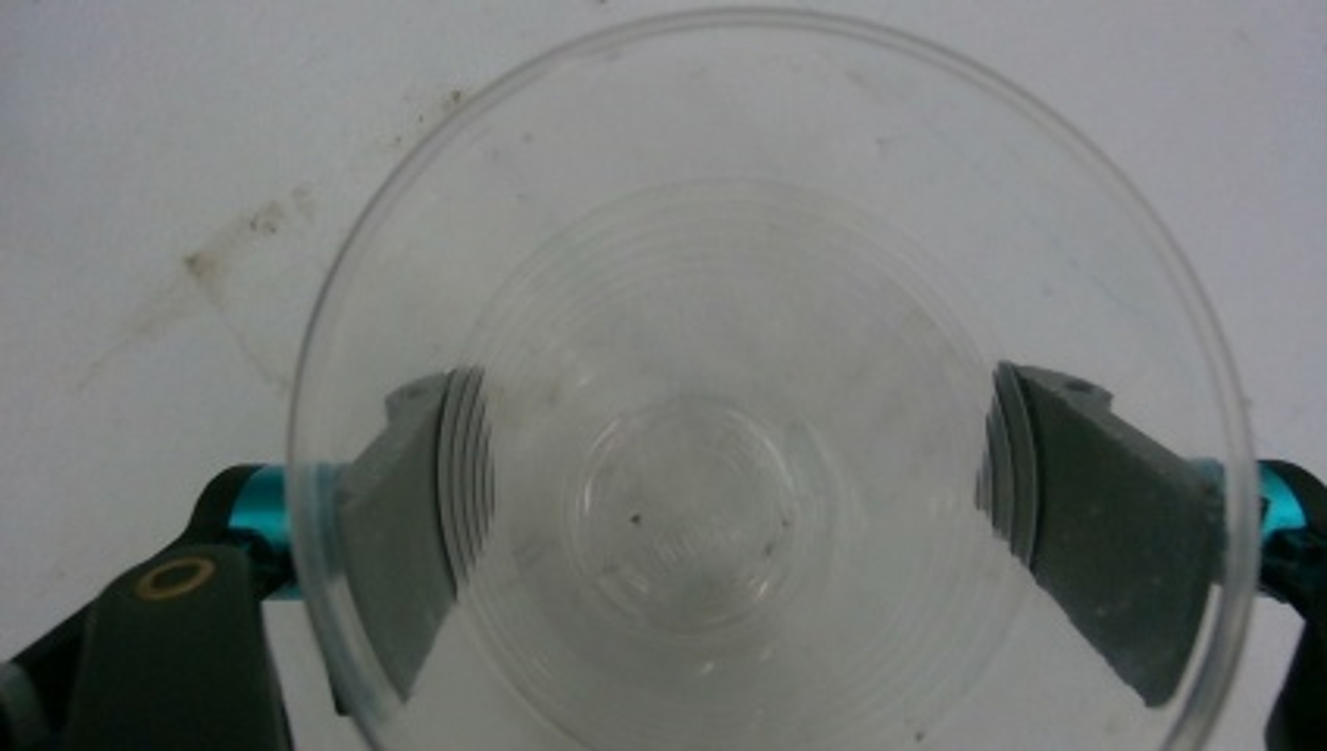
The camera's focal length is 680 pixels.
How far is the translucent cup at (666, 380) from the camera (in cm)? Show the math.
Real span: about 20.6 cm
Edges: (302, 380), (1234, 380)
Apparent span = 1234 - 302 = 932 px
Depth = focal length * real span / apparent span = 680 * 20.6 / 932 = 15.0 cm
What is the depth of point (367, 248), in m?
0.152
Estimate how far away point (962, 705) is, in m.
0.132
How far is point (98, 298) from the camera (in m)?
0.146
